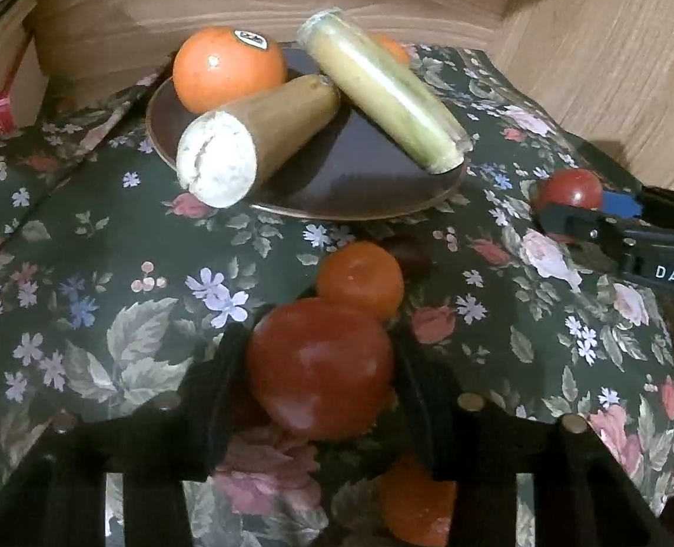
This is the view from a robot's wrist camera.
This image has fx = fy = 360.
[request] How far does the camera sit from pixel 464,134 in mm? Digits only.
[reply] 177
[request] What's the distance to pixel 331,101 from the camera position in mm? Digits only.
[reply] 177
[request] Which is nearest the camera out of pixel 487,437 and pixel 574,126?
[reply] pixel 487,437
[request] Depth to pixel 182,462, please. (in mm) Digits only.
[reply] 63
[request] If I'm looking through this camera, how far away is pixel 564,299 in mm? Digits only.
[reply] 178
